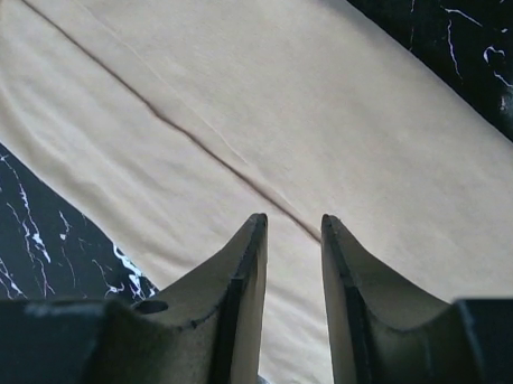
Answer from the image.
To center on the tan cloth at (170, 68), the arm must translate left.
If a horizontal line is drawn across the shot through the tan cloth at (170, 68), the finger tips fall below it.
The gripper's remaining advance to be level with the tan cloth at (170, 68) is 12.7cm.
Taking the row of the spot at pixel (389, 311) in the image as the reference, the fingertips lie above it.
